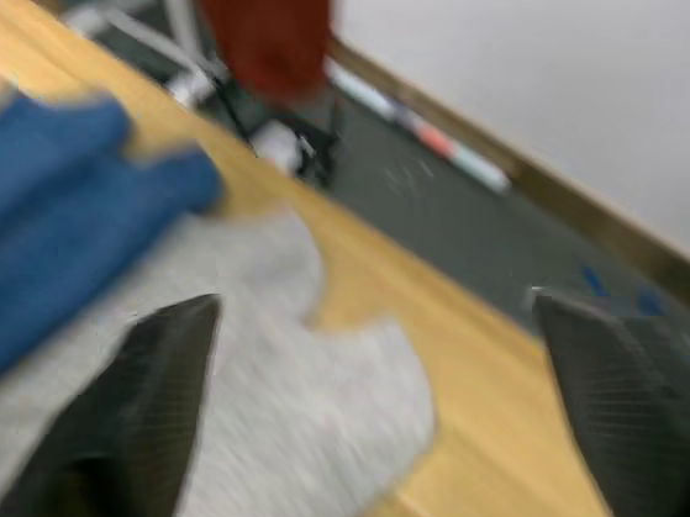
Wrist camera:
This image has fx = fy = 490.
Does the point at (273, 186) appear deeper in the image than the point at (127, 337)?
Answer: yes
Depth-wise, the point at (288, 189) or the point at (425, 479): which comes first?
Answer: the point at (425, 479)
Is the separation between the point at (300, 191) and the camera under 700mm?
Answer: yes
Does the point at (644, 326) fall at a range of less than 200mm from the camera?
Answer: yes
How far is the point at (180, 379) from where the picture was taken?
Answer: 78mm
